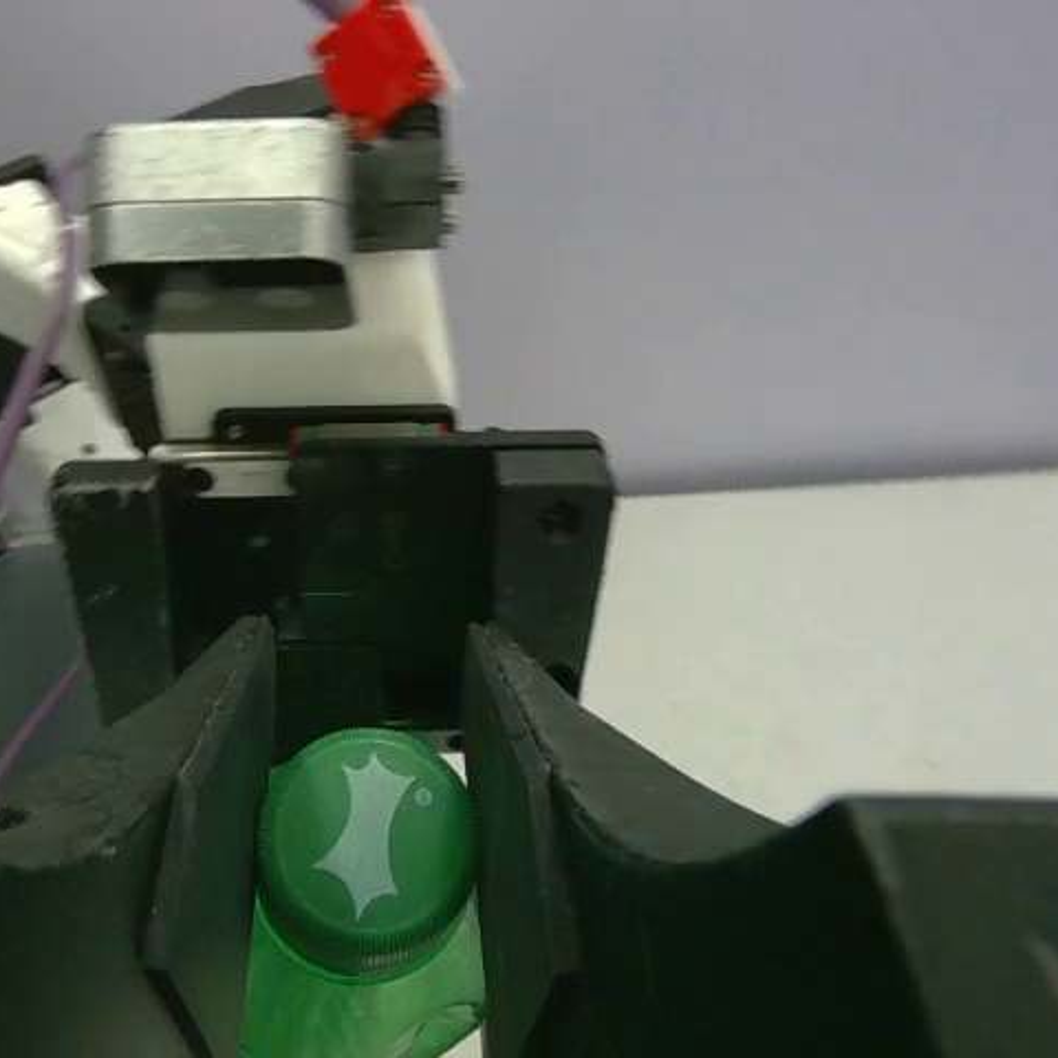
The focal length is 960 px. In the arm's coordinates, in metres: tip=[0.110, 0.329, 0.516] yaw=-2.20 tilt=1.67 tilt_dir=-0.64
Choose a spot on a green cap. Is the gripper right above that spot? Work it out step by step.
Green cap: pixel (364, 821)
Spot straight below the gripper: below the image
Gap right in the image ≈ -0.001 m
Gap up in the image ≈ -0.033 m (as if seen from straight overhead; perspective puts the point's pixel above the landing spot)
Image right, in the arm's axes = (cos(yaw), sin(yaw)) = (cos(-2.20), sin(-2.20)) = (-0.589, -0.808)
Image up, in the arm's axes = (-sin(yaw), cos(yaw)) = (0.808, -0.589)
Move = gap right · image right + gap up · image up = -0.001 · (-0.589, -0.808) + (-0.033) · (0.808, -0.589) = (-0.026, 0.020) m
New position = tip + move = (0.110, 0.329) + (-0.026, 0.020) = (0.084, 0.349) m
Length of the move = √((-0.026)² + 0.020²) = 0.033 m
Lined up (within 0.02 m)? 0.033 ≥ 0.02, so no
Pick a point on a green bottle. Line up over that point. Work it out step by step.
Green bottle: pixel (364, 981)
Spot straight below the gripper: below the image
Gap right in the image ≈ -0.001 m
Gap up in the image ≈ -0.046 m (as if seen from straight overhead; perspective puts the point's pixel above the landing spot)
Image right, in the arm's axes = (cos(yaw), sin(yaw)) = (cos(-2.20), sin(-2.20)) = (-0.589, -0.808)
Image up, in the arm's axes = (-sin(yaw), cos(yaw)) = (0.808, -0.589)
Move = gap right · image right + gap up · image up = -0.001 · (-0.589, -0.808) + (-0.046) · (0.808, -0.589) = (-0.037, 0.028) m
New position = tip + move = (0.110, 0.329) + (-0.037, 0.028) = (0.073, 0.357) m
Length of the move = √((-0.037)² + 0.028²) = 0.046 m
Lined up before the move (within 0.02 m)? 0.046 ≥ 0.02, so no
